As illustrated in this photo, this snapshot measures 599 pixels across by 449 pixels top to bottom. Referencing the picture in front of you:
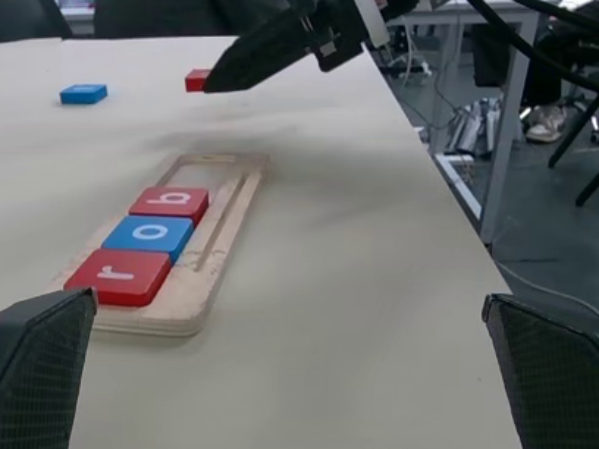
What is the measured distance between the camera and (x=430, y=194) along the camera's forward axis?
28.7cm

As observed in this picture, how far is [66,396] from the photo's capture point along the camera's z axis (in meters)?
0.08

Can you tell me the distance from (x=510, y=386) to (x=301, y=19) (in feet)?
0.86

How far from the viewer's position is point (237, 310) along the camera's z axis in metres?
0.20

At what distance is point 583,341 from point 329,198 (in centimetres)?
21.0

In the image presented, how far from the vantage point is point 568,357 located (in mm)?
77

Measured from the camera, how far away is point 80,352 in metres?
0.09

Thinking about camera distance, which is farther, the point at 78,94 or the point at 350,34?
the point at 78,94

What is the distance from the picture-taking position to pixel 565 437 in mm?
77

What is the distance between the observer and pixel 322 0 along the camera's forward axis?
1.013 feet

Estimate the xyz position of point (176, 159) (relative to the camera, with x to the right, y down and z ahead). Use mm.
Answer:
(-65, -34, 304)

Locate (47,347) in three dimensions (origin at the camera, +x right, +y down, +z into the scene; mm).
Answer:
(-34, 17, 74)

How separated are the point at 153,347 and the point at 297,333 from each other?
45mm

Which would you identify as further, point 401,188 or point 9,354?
point 401,188

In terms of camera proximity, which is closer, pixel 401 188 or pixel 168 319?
pixel 168 319

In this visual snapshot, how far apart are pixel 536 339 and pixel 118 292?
5.22 inches

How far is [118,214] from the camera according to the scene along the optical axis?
0.839 ft

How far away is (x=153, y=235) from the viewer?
0.713 ft

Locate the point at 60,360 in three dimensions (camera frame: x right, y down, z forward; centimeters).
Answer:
(-3.5, 2.0, 8.0)

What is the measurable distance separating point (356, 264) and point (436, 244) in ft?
0.13

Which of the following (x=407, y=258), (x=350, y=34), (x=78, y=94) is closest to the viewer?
(x=407, y=258)

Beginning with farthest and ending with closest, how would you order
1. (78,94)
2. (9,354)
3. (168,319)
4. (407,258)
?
1. (78,94)
2. (407,258)
3. (168,319)
4. (9,354)

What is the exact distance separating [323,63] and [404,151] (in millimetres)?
69
